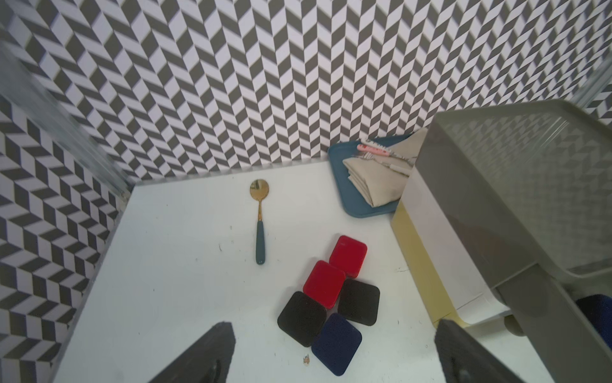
**Question:** Under 780 millimeters from my fingertips to the teal handle at x=260, y=244? Reply YES or NO.
**Answer:** YES.

**Question:** How far ahead along the tool axis is the flat blue tray at x=357, y=206 from the TCP?
**Answer:** 338 millimeters.

**Question:** sideways offset the flat blue tray at x=357, y=206 vs gripper
**Answer:** 76 millimeters to the right.

